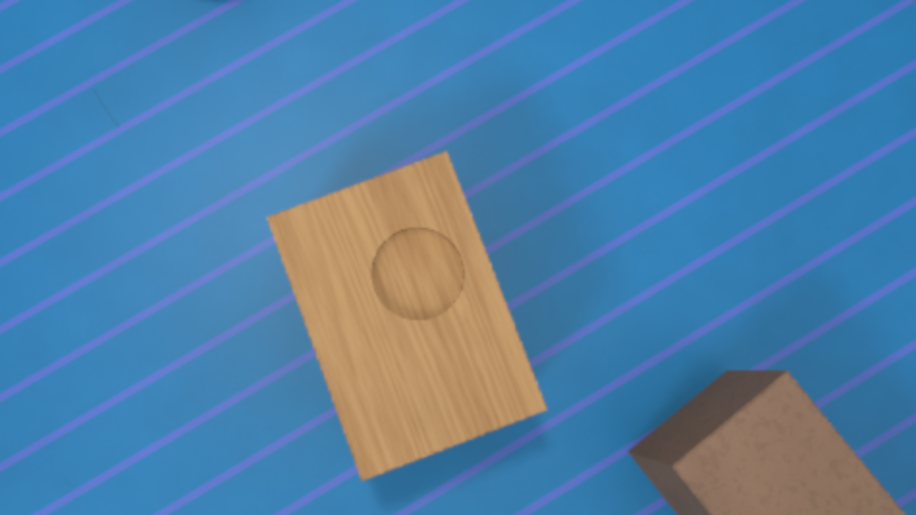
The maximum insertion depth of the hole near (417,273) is 0.5 cm.
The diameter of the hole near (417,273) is 2.9 cm.
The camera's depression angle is 83 deg.
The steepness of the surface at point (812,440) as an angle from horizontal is 0 deg.
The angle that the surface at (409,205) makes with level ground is 0 deg.
